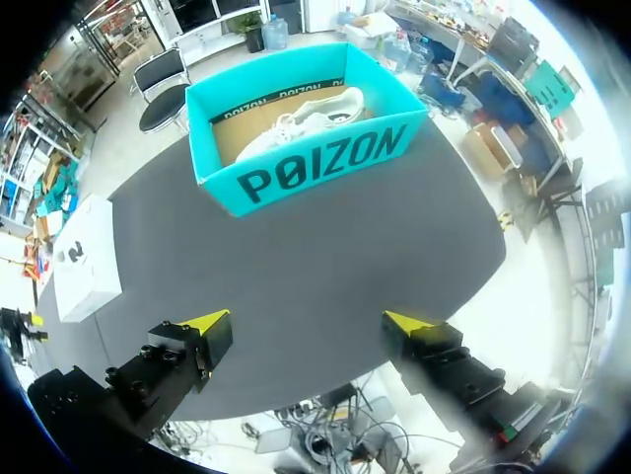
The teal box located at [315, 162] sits 32.7 cm from the camera.
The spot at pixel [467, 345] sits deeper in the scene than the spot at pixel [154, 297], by 64.1 cm.
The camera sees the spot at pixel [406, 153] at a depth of 42.9 cm.
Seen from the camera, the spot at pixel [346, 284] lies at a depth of 37.5 cm.
